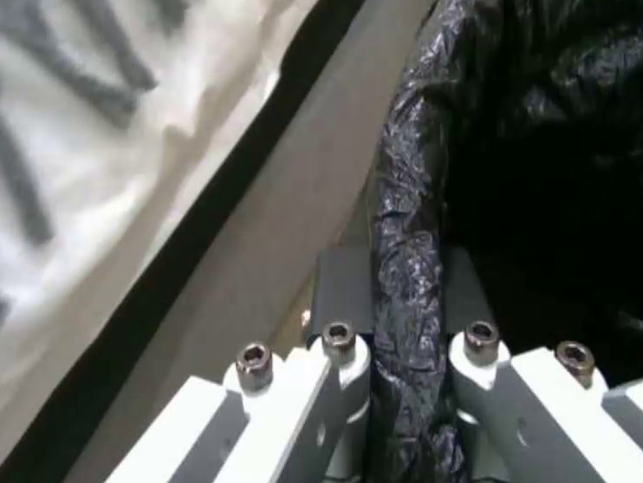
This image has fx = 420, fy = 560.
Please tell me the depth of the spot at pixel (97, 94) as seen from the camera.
Around 0.306 m
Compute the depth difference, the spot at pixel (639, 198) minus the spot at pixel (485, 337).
Around 0.069 m
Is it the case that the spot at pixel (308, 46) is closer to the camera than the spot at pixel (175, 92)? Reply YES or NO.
NO
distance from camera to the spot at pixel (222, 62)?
Around 0.392 m
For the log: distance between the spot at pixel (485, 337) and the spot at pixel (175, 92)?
Around 0.325 m
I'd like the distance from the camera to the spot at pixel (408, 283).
Around 0.103 m
